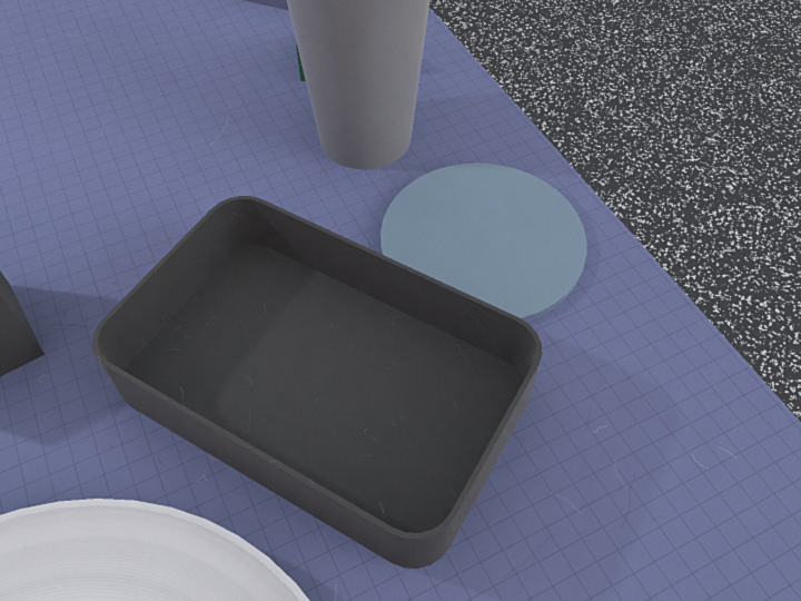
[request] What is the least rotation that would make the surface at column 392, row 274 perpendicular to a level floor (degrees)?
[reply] 0
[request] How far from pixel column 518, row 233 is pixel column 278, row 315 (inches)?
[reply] 4.6
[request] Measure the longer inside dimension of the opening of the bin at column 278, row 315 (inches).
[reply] 5.9
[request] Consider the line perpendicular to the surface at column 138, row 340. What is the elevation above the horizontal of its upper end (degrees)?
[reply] 0
